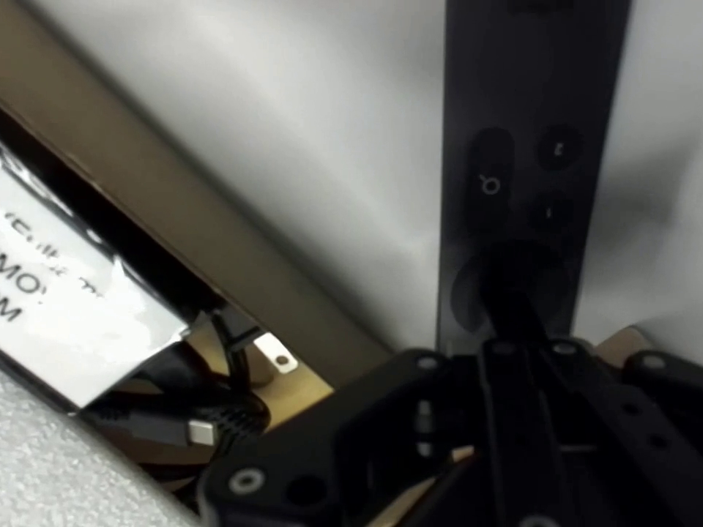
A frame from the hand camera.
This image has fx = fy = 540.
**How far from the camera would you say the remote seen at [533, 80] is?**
13.9 cm or so.

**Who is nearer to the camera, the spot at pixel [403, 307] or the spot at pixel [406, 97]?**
Should be the spot at pixel [406, 97].

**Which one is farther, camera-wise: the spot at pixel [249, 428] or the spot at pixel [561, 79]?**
That's the spot at pixel [249, 428].

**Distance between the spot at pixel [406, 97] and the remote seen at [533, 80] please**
Estimated: 3.4 cm.

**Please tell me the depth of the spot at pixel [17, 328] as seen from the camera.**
Maybe 13.8 cm.

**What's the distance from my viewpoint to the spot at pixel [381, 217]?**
The camera is 16.5 cm from the spot at pixel [381, 217].

